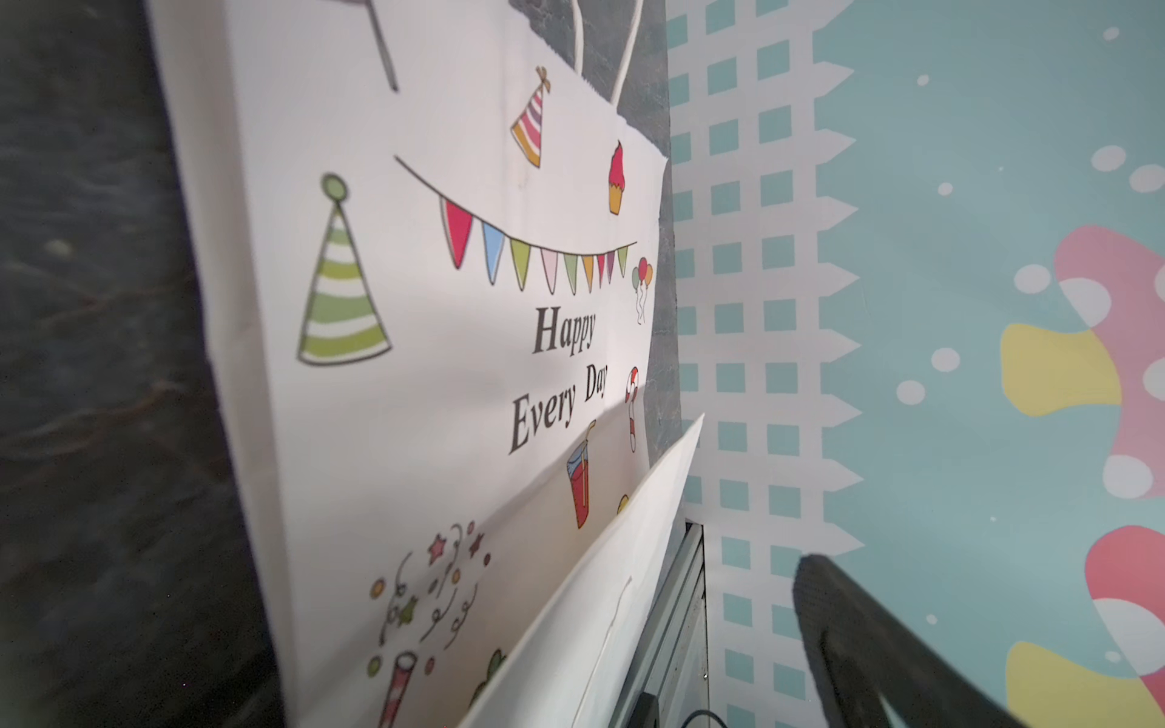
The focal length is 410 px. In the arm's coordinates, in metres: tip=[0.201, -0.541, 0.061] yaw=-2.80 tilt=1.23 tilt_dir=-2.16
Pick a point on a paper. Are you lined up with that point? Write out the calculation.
Paper: pixel (443, 223)
Going straight down, the gripper lands at: (446, 558)
Gap right in the picture ≈ -0.018 m
Gap up in the picture ≈ 0.082 m
Picture right, in the arm's axes = (cos(yaw), sin(yaw)) = (cos(-2.80), sin(-2.80)) = (-0.942, -0.335)
Picture up, in the arm's axes = (-sin(yaw), cos(yaw)) = (0.335, -0.942)
Move = gap right × picture right + gap up × picture up = -0.018 × (-0.942, -0.335) + 0.082 × (0.335, -0.942) = (0.044, -0.071) m
Target = tip + move = (0.201, -0.541) + (0.044, -0.071) = (0.245, -0.612) m
Distance to move = √(0.044² + (-0.071)²) = 0.084 m
Lined up (within 0.02 m)? 0.084 ≥ 0.02, so no
